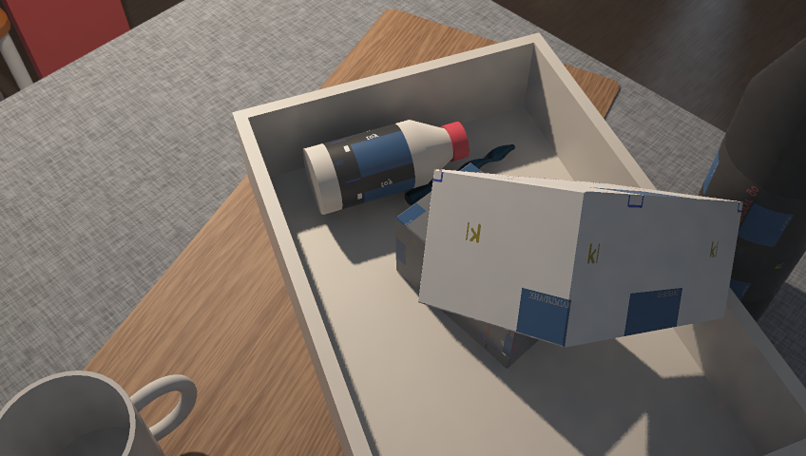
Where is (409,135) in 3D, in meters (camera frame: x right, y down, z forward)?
(0.005, -0.071, 0.616)

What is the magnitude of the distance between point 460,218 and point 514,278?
1.71 inches

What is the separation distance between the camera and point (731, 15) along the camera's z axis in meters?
2.217

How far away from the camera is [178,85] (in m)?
0.740

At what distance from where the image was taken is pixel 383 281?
1.975 ft

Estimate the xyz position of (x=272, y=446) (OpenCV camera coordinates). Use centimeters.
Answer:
(-8.6, 14.4, 52.8)

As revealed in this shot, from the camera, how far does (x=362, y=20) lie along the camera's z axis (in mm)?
796

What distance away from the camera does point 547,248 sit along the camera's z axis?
1.187ft

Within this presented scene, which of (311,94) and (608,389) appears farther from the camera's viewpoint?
(311,94)

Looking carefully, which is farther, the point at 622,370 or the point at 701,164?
the point at 701,164

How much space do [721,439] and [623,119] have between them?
300 millimetres

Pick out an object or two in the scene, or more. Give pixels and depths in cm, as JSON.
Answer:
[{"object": "mug", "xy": [89, 416], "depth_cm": 51.5}]

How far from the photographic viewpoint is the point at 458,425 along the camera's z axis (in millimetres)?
533

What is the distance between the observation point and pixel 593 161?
61.9 cm

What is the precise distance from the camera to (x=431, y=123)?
68.7cm

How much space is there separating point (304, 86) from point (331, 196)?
176mm

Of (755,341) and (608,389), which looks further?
(608,389)

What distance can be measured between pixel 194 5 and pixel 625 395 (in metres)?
0.565
